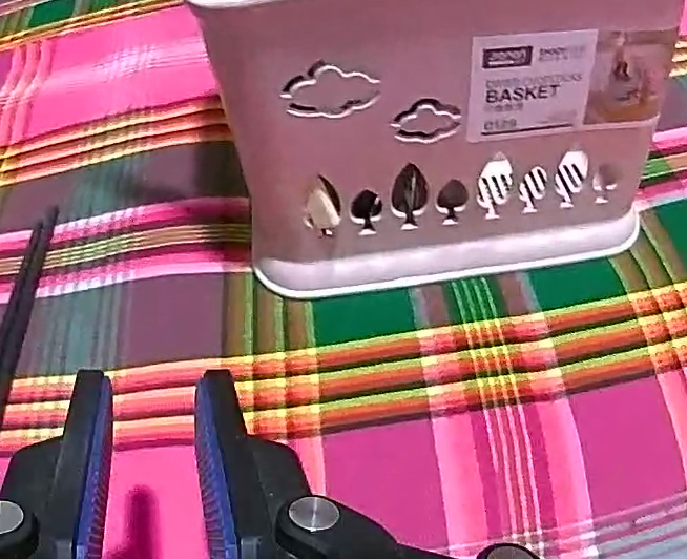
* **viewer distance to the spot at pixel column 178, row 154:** 0.274 meters
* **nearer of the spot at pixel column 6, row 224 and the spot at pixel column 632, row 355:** the spot at pixel column 632, row 355
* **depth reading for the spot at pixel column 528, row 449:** 0.183 meters
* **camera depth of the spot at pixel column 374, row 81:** 0.165 meters
